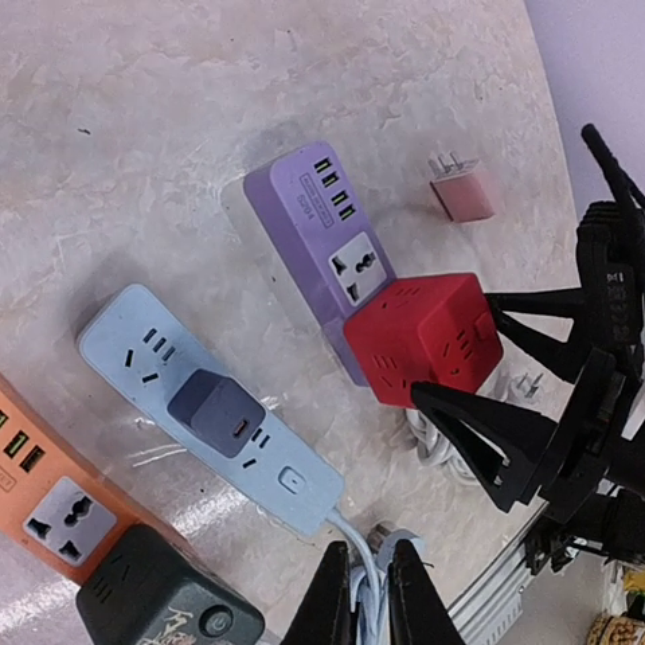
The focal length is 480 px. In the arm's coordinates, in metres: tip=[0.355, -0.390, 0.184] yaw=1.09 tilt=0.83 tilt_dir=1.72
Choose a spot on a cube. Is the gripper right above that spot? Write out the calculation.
Cube: at (425, 336)
Spot straight below the gripper: (144, 425)
Gap right in the image ≈ 0.112 m
Gap up in the image ≈ 0.043 m
Image right, in the arm's axes = (cos(yaw), sin(yaw)) = (cos(1.09), sin(1.09)) = (0.462, 0.887)
Image up, in the arm's axes = (-sin(yaw), cos(yaw)) = (-0.887, 0.462)
Move = gap right × image right + gap up × image up = 0.112 × (0.462, 0.887) + 0.043 × (-0.887, 0.462) = (0.014, 0.119) m
New position = tip + move = (0.355, -0.390) + (0.014, 0.119) = (0.369, -0.271) m
Distance to move = √(0.014² + 0.119²) = 0.120 m
Lined up (within 0.02 m)? 0.120 ≥ 0.02, so no
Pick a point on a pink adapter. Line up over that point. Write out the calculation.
Pink adapter: at (462, 190)
Spot straight below the gripper: (144, 425)
Gap right in the image ≈ 0.231 m
Gap up in the image ≈ 0.150 m
Image right, in the arm's axes = (cos(yaw), sin(yaw)) = (cos(1.09), sin(1.09)) = (0.462, 0.887)
Image up, in the arm's axes = (-sin(yaw), cos(yaw)) = (-0.887, 0.462)
Move = gap right × image right + gap up × image up = 0.231 × (0.462, 0.887) + 0.150 × (-0.887, 0.462) = (-0.026, 0.274) m
New position = tip + move = (0.355, -0.390) + (-0.026, 0.274) = (0.329, -0.116) m
Distance to move = √((-0.026)² + 0.274²) = 0.275 m
Lined up to begin with (within 0.02 m)? 0.275 ≥ 0.02, so no
